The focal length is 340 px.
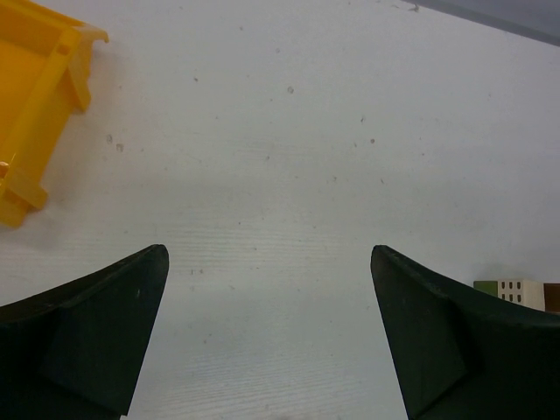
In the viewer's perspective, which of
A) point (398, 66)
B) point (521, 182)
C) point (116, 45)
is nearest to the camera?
point (116, 45)

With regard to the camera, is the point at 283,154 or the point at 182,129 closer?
the point at 182,129

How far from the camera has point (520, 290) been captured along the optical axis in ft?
1.126

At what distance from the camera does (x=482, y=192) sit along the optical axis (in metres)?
0.435

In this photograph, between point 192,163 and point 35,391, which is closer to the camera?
point 35,391

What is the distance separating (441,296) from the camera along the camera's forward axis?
0.087m

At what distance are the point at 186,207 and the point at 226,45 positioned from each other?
7.00 inches

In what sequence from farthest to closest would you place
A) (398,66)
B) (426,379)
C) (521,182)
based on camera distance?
1. (521,182)
2. (398,66)
3. (426,379)

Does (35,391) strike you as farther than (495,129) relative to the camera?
No

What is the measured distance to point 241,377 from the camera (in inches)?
11.51

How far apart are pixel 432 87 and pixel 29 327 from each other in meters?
0.481

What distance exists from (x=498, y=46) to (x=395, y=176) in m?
0.302

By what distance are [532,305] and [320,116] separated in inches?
11.52

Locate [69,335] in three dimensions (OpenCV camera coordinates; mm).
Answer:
(-51, 29, 80)

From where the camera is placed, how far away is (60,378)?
0.078 meters

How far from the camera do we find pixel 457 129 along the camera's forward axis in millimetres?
441

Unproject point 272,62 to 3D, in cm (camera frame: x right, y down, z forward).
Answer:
(-1.4, -16.2, 36.6)

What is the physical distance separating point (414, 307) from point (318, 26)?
0.384m

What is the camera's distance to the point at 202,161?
319mm

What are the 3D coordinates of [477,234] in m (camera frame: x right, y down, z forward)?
(0.237, 0.027, 0.418)

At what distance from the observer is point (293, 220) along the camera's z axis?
338 mm

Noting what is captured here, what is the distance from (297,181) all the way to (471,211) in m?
0.233

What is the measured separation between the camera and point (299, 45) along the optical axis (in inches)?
15.07
